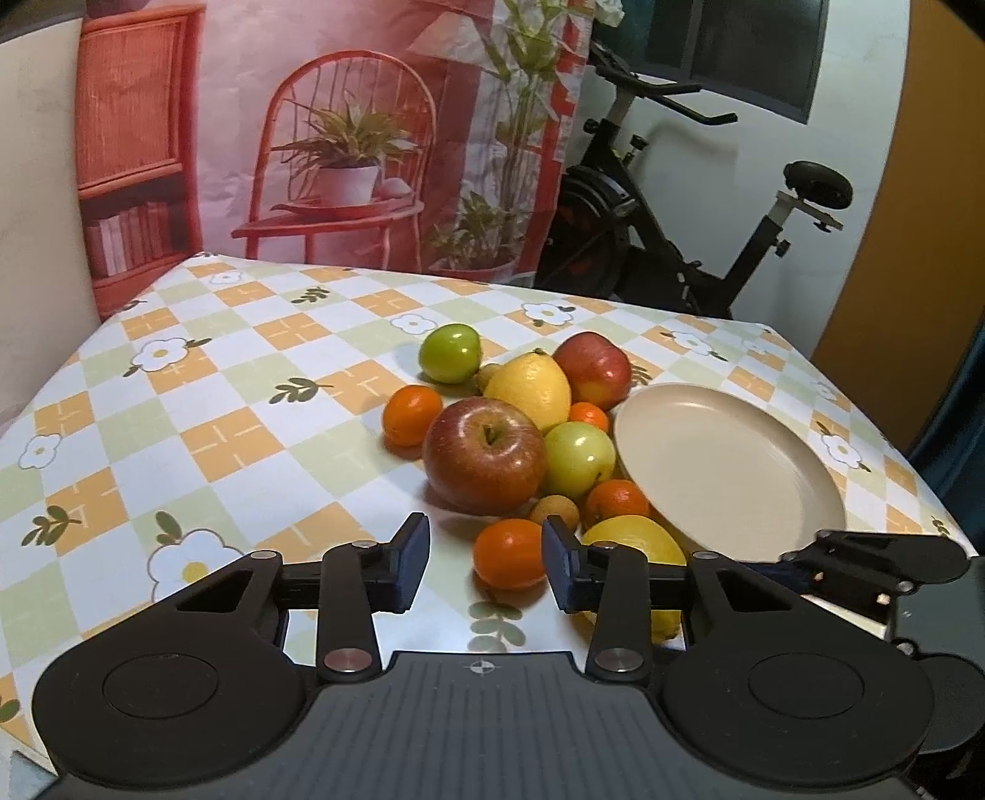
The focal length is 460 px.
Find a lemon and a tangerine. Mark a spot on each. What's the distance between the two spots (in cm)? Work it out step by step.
Lemon: pixel (531, 381), depth ≈ 27.3 cm
Tangerine: pixel (412, 409), depth ≈ 27.7 cm
Gap in the image plane ≈ 7.3 cm
Depth gap = 27.7 − 27.3 = 0.4 cm
Total distance = √(gap in the image plane² + depth gap²) = √(7.3² + 0.4²) = 7.3 cm
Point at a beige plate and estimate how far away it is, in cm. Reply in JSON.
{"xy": [726, 473], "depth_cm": 30.8}
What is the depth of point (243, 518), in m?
0.222
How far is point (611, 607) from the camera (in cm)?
7.6
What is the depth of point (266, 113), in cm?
60.7
